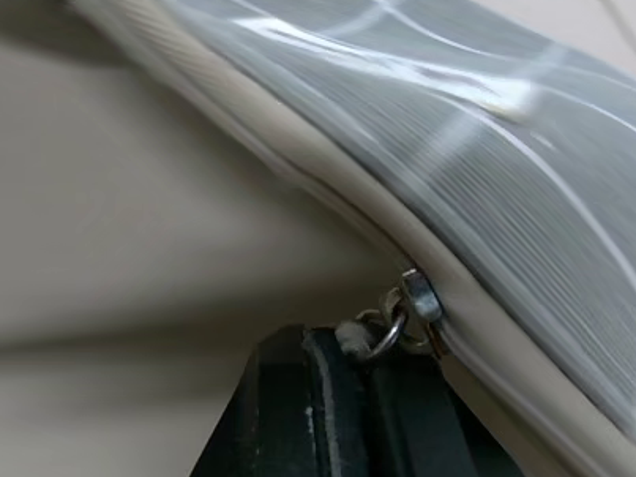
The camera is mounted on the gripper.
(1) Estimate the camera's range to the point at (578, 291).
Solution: 7.8 centimeters.
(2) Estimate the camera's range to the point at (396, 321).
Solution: 7.3 centimeters.
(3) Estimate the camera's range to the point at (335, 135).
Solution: 7.5 centimeters.
